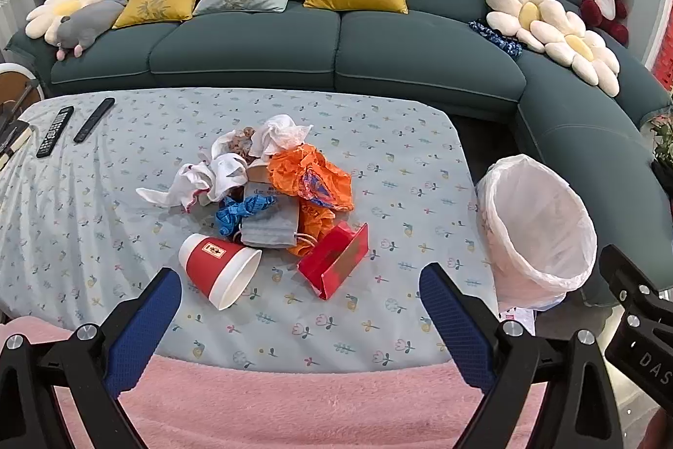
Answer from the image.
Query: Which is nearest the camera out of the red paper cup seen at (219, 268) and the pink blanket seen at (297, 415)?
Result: pink blanket
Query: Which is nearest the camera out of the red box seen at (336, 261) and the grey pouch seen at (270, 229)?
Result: red box
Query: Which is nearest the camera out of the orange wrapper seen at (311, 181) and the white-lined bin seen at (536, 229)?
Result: orange wrapper
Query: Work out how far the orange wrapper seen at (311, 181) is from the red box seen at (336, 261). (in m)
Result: 0.116
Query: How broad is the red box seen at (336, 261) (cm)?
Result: 5.5
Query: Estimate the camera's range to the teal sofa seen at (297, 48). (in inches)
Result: 36.4
